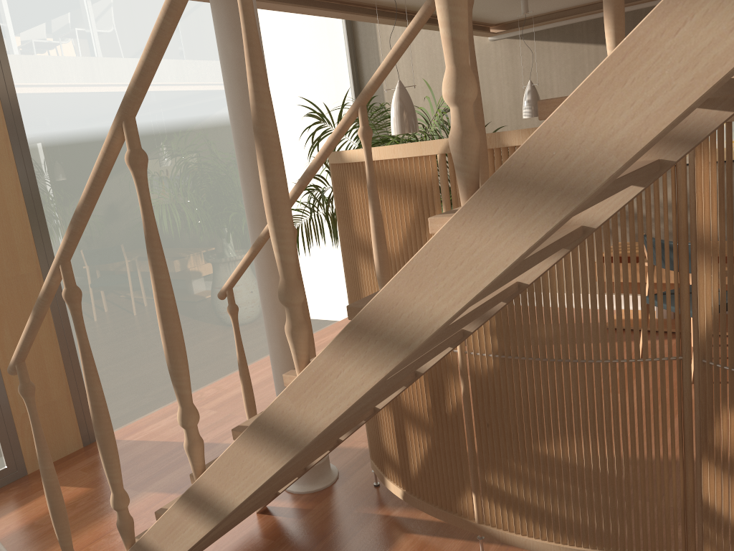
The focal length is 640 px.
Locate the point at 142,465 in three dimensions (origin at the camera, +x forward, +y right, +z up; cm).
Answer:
(370, -131, -111)

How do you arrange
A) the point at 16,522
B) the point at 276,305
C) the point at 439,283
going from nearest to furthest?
the point at 439,283 < the point at 276,305 < the point at 16,522

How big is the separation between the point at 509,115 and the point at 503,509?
3.97 meters

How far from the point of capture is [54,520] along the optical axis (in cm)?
218

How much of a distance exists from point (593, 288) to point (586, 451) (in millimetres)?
584

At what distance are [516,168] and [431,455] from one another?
6.27ft

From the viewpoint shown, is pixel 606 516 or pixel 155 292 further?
pixel 606 516

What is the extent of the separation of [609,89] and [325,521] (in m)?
2.55

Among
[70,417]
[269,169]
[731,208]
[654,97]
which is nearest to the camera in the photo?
[654,97]

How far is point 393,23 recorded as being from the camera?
4209mm

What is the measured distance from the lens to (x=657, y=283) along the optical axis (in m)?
2.00

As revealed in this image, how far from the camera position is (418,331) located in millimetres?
1095

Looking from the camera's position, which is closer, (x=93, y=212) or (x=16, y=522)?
(x=16, y=522)

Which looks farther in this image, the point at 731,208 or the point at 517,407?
the point at 517,407

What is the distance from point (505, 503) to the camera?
2.42 metres

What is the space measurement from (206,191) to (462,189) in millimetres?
4126

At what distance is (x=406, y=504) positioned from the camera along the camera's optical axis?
9.72 ft

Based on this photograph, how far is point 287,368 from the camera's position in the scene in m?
3.09

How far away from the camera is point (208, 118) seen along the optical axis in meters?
4.86

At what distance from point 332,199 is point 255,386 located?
150 cm

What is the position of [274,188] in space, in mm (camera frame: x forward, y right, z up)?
(1226, -178, 168)

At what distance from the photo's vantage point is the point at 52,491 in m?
2.16

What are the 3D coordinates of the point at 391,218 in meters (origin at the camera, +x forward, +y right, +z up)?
(2.45, 0.10, 0.22)
